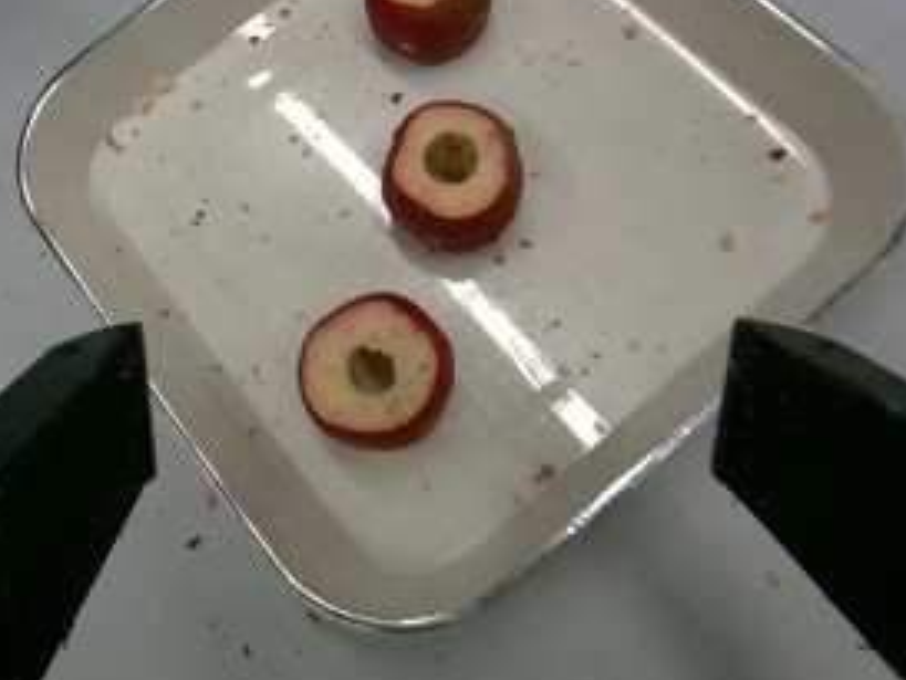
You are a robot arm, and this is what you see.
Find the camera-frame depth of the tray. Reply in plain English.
The scene depth at the tray is 15.4 cm.
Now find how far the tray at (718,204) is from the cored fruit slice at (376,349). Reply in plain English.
The straight-line distance between the cored fruit slice at (376,349) and the tray at (718,204) is 8.2 cm.
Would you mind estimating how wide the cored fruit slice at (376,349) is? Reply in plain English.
The true width of the cored fruit slice at (376,349) is 2.9 cm.
